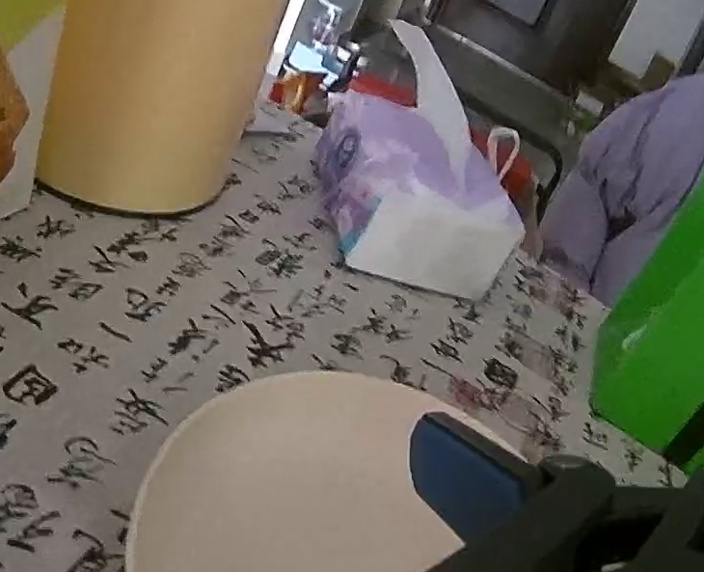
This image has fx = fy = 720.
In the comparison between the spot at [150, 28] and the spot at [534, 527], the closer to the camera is the spot at [534, 527].
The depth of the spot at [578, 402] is forty-five centimetres.
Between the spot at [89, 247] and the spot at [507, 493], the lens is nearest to the spot at [507, 493].
